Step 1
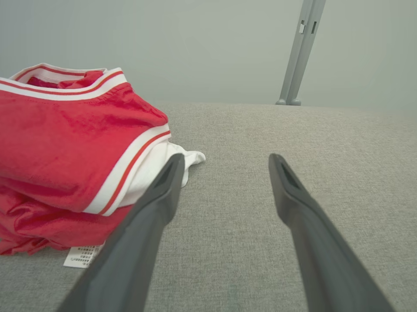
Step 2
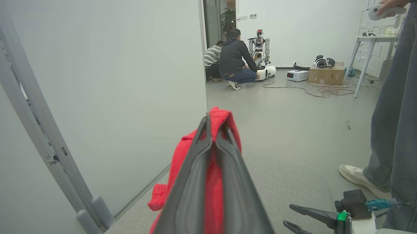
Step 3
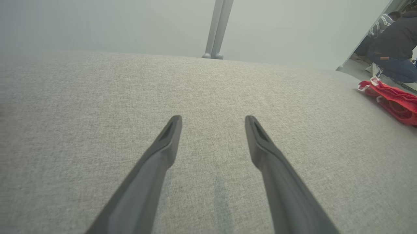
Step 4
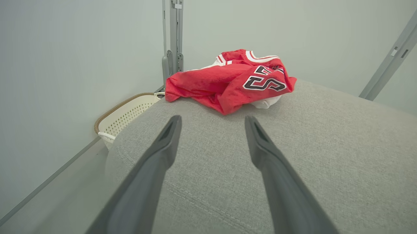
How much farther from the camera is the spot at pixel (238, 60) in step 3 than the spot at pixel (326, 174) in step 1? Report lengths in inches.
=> 20.1 inches
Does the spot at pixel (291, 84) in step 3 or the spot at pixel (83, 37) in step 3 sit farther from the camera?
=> The spot at pixel (83, 37) in step 3
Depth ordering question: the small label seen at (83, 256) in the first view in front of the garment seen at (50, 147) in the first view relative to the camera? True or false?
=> False
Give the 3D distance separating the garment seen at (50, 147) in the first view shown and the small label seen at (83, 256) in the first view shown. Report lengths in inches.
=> 3.7 inches
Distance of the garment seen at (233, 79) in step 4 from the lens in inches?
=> 10.8 inches
